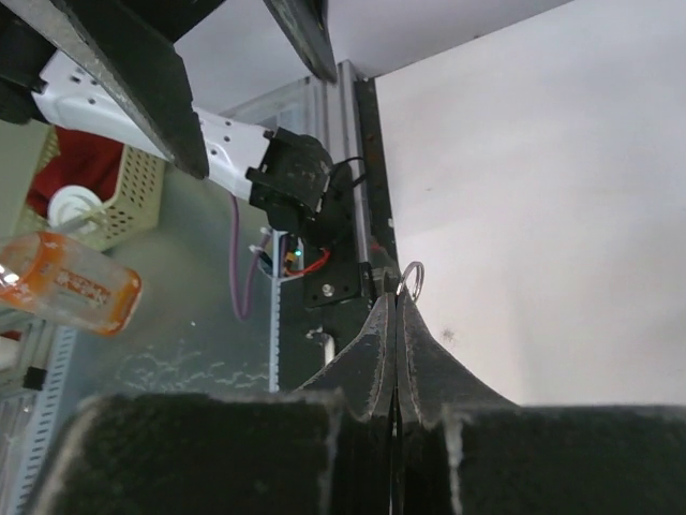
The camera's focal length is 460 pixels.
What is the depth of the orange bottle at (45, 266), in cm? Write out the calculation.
Real span ≈ 9.5 cm
Edge pixels: (30, 311), (58, 233)
Span in pixels = sqrt((58 - 30)^2 + (311 - 233)^2) = 83 px
Depth = focal length * real span / span in pixels = 460 * 9.5 / 83 = 52.7 cm
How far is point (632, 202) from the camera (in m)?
0.462
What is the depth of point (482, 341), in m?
0.453
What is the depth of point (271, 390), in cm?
50.6
